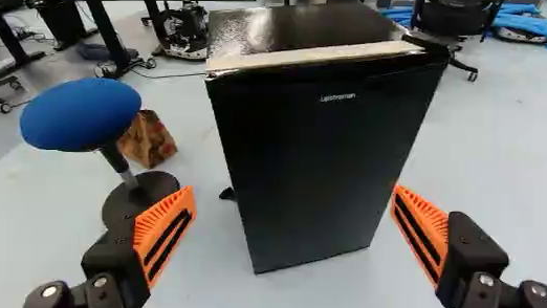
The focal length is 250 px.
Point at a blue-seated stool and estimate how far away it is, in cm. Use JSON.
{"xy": [77, 114], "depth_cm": 66.7}
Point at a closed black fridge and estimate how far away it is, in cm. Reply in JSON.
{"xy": [312, 170], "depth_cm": 58.8}
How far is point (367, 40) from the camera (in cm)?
52.0
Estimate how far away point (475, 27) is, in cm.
179.7
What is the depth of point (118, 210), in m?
1.016
